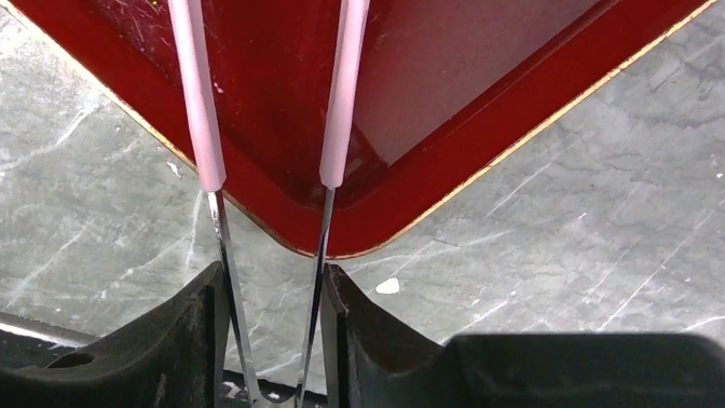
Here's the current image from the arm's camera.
- lateral gap from the jaws to the pink tweezers at (195, 97) (m; use signs: + is right): -0.019
- left/right shift for the red tray at (476, 65) (m; count right as positive): 0.066
- remaining stroke from the jaw tips to the pink tweezers at (195, 97) (m): 0.014
- gripper advance to level with the red tray at (476, 65) (m): 0.056
